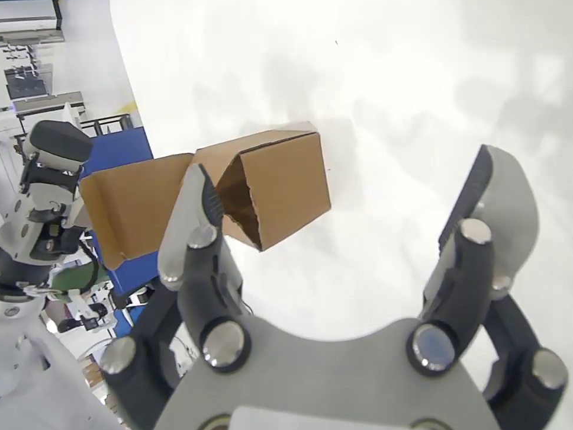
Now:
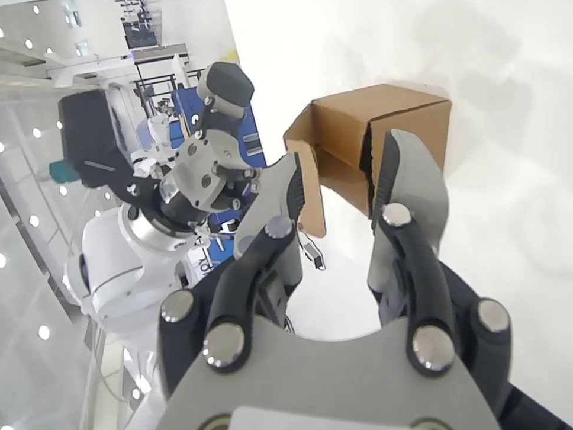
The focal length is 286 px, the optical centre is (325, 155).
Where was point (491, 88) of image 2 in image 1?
[360, 124]
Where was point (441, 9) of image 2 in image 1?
[313, 58]
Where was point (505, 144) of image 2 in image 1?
[378, 172]
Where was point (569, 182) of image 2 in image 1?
[429, 199]
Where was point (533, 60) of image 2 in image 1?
[385, 99]
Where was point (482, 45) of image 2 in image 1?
[347, 89]
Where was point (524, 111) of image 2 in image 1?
[386, 142]
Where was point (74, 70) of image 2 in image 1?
out of view
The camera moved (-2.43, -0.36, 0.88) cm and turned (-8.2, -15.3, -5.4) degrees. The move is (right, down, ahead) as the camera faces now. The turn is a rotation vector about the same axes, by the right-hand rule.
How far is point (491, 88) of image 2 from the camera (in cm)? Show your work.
Match in image 1: (360, 124)
Lens distortion: small
Without the rotation = (360, 124) rotated by (8.2, 15.3, 5.4) degrees = (450, 85)
Disparity in x = 450 - 491 = -41 px
Pixels from centre = 450 - 325 = 125 px
Depth = (focal length * move right - pixels from centre * move ahead) / disparity = (286 * (-2.43) - 125 * 0.88) / (-41) = (-694.98 - 110) / (-41) = -804.98 / (-41) = 19.6 cm
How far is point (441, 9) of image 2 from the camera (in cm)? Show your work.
Match in image 1: (313, 58)
Lens distortion: small
Without the rotation = (313, 58) rotated by (8.2, 15.3, 5.4) degrees = (405, 9)
Disparity in x = 405 - 441 = -36 px
Pixels from centre = 405 - 325 = 80 px
Depth = (focal length * move right - pixels from centre * move ahead) / disparity = (286 * (-2.43) - 80 * 0.88) / (-36) = (-694.98 - 70.4) / (-36) = -765.38 / (-36) = 21.3 cm
